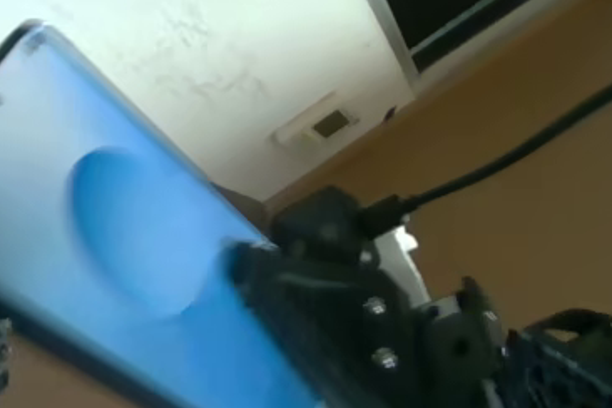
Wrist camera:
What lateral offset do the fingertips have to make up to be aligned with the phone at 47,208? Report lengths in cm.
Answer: 4.8 to the left
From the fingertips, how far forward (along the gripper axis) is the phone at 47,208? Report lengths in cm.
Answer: 3.5
